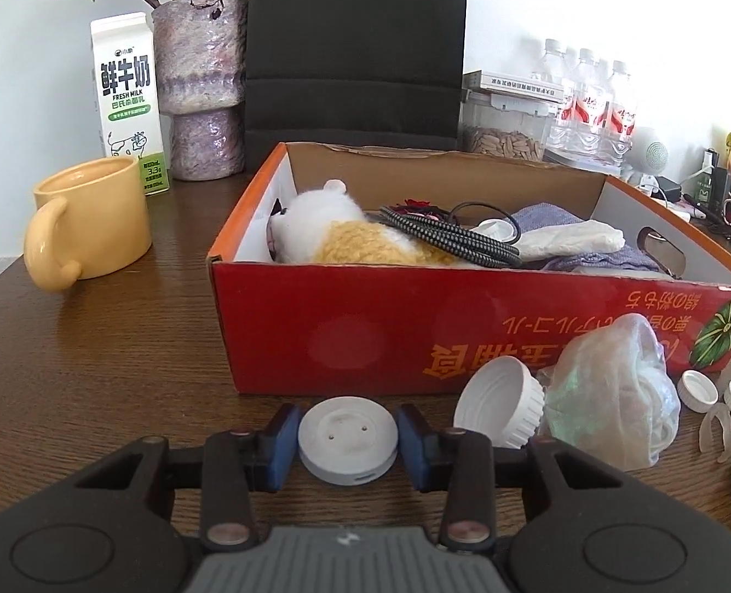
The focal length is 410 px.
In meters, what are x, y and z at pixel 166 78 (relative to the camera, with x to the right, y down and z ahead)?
(-0.234, -0.265, 0.398)

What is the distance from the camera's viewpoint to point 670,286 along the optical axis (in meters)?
0.160

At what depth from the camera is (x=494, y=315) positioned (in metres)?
0.162

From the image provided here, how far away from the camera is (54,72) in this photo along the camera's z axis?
45.2 centimetres

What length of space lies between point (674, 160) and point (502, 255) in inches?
26.89

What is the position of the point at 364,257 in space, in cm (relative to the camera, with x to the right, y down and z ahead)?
(0.0, -1.8, 18.6)

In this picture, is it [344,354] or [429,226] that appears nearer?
[344,354]

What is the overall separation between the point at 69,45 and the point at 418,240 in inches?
26.25

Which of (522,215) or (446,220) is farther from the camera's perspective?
(522,215)

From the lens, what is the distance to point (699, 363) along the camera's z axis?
0.650ft

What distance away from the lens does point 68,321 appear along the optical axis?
22.5 centimetres

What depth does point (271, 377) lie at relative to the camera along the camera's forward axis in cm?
17.8

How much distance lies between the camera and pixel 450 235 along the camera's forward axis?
0.203m

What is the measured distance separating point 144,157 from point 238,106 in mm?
134

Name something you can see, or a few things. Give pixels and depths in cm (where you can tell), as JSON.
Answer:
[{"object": "braided cable", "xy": [440, 233]}, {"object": "plush toy", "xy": [341, 227], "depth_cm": 20.6}, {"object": "white round disc", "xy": [347, 441], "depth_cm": 13.4}, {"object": "yellow mug", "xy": [90, 222], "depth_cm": 24.8}, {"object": "red cardboard box", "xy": [331, 331], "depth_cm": 16.3}, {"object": "large white lid", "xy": [500, 408], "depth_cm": 14.1}]

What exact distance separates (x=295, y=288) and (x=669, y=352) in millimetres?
209

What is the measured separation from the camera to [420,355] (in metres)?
0.173
